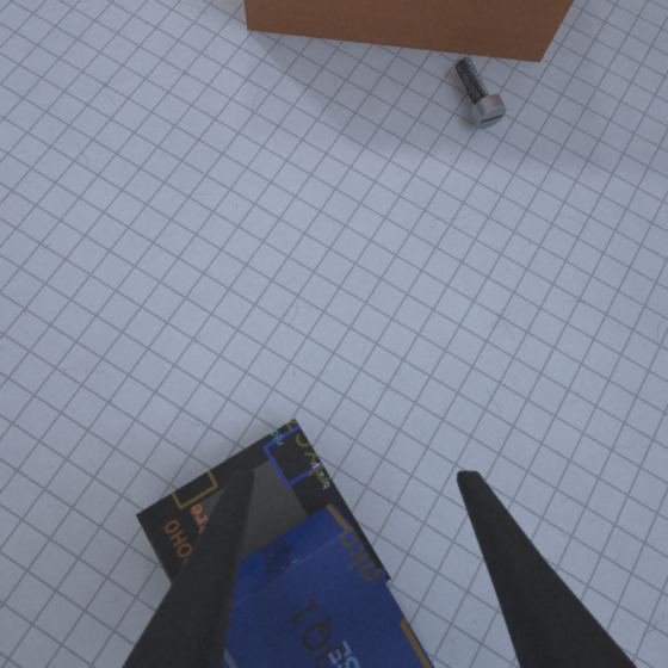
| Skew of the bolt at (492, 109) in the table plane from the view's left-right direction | 69° |
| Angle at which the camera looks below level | 74° |
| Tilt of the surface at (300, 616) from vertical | 79° |
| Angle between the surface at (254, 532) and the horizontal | 0° |
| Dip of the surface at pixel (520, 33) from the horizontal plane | 90° |
